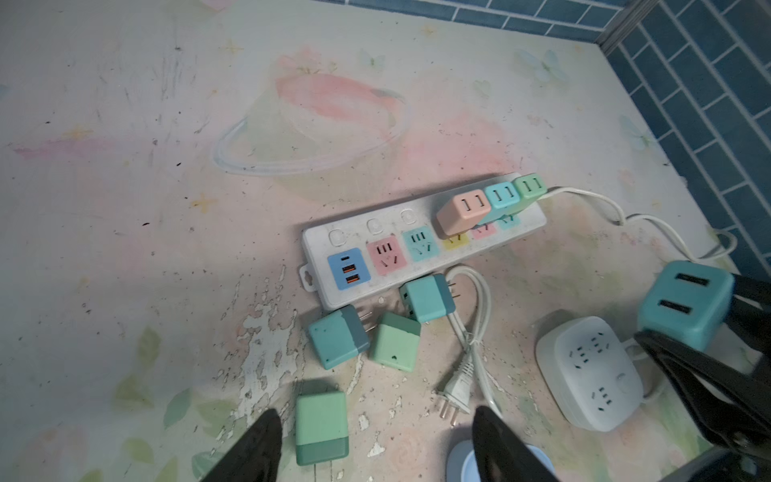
the strip left/right of gripper: Left
lateral move to align with the pale green plug at pixel x=529, y=186: 18 cm right
the white cube lateral side relative to the gripper: Right
forward fingertip travel left to the peach plug at pixel x=463, y=211: 19 cm
TCP delta to the teal plug at pixel x=684, y=306: 17 cm right; 0 cm up; 6 cm forward
the cyan plug at pixel x=502, y=196 side-to-side offset from the gripper axis: 14 cm right
the pink socket distance (gripper tips): 20 cm
the peach plug at pixel x=463, y=211 lateral offset from the gripper axis: 9 cm right
